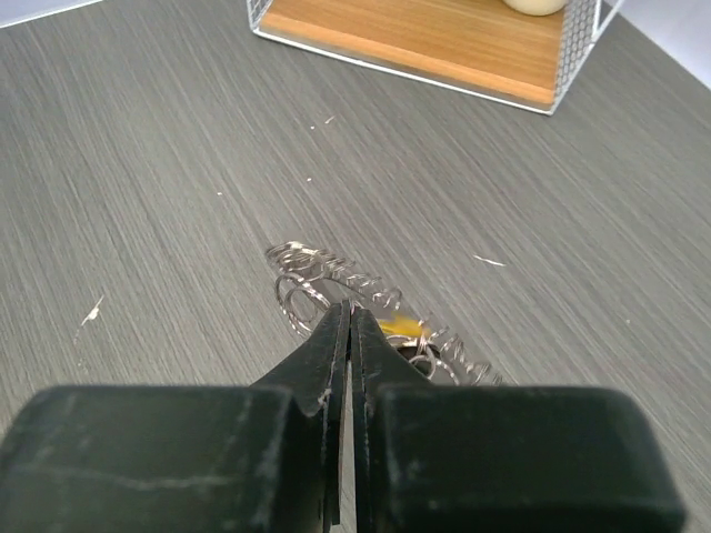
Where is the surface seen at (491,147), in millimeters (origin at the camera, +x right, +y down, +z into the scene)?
(120, -106, 387)

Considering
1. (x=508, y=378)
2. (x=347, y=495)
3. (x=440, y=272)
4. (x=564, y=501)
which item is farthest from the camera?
(x=440, y=272)

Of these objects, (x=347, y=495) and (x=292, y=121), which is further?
(x=292, y=121)

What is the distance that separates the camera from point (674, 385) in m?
0.307

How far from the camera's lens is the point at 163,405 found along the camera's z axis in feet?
0.110

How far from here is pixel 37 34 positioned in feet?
1.333

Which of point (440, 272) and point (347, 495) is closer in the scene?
point (347, 495)

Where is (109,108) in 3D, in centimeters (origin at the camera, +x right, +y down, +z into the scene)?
(-21.6, -13.8, 37.5)

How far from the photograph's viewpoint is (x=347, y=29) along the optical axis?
42.2cm

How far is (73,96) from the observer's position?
37.8cm

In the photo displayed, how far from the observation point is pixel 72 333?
29.3cm

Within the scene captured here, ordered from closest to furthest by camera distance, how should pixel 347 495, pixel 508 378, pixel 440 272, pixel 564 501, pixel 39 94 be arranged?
pixel 564 501, pixel 347 495, pixel 508 378, pixel 440 272, pixel 39 94

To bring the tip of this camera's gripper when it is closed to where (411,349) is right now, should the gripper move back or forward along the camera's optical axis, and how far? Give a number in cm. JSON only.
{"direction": "forward", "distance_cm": 15.4}

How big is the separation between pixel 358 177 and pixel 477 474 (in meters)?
0.344

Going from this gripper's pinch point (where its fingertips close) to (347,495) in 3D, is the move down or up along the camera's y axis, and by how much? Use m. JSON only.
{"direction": "down", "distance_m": 0.121}

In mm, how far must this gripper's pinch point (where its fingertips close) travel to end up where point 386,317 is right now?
166

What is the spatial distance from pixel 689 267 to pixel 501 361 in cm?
18.6

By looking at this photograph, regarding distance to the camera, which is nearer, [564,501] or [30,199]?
[564,501]

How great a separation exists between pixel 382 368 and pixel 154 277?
26.9 centimetres

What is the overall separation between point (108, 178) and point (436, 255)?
0.878 feet

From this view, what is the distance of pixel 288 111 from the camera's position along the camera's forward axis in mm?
387

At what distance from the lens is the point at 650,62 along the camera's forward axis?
1.483 ft

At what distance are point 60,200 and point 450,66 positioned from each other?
35.6 cm

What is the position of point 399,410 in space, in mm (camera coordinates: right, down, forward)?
(4, 13, 40)

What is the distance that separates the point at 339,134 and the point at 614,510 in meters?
0.376

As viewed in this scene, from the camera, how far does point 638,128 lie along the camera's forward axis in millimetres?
411

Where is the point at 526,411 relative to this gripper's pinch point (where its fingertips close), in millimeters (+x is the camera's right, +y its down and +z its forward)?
(16, -7, -116)
